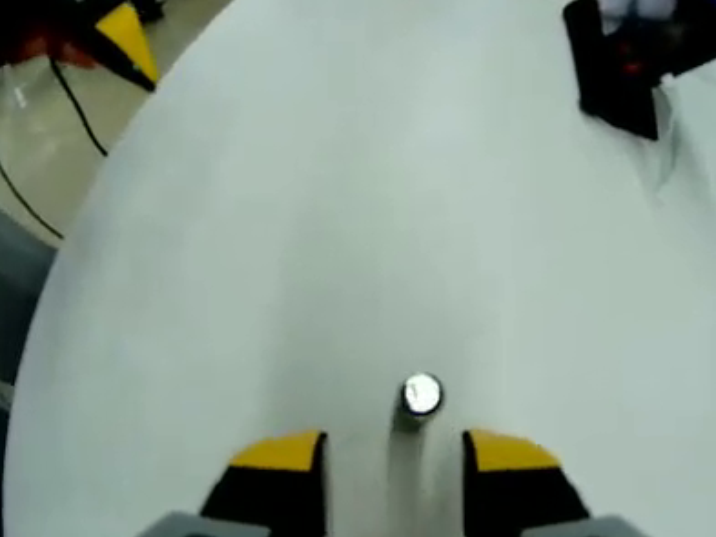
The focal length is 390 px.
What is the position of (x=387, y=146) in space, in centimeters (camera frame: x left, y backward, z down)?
(-1.8, -23.4, -7.8)

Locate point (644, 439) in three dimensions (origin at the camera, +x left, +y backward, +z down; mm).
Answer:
(-136, -134, 87)

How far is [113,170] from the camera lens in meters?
0.255

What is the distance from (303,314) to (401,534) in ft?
0.371

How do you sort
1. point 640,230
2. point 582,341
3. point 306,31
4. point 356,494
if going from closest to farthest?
point 356,494 < point 582,341 < point 640,230 < point 306,31

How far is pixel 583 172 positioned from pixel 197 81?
0.330 metres

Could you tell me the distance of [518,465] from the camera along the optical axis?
82 mm

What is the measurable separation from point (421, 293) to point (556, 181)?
0.117 metres

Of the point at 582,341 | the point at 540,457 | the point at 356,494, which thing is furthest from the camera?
the point at 582,341

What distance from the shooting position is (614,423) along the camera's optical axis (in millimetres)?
142

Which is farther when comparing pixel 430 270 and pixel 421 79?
pixel 421 79

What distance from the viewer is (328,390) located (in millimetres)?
167

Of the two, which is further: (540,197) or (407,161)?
(407,161)

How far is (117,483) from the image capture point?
0.147m

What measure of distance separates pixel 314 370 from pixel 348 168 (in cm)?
12.2

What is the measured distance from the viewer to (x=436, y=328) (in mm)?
176

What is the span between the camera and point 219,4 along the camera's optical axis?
2.136 m

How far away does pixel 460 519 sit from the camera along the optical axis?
0.436ft

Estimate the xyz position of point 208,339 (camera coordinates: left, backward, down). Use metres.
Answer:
(0.077, -0.183, 0.036)

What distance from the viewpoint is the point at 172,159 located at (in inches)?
9.89

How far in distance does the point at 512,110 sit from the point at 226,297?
22.9 cm

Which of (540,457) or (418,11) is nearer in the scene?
(540,457)

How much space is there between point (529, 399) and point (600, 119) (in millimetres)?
225
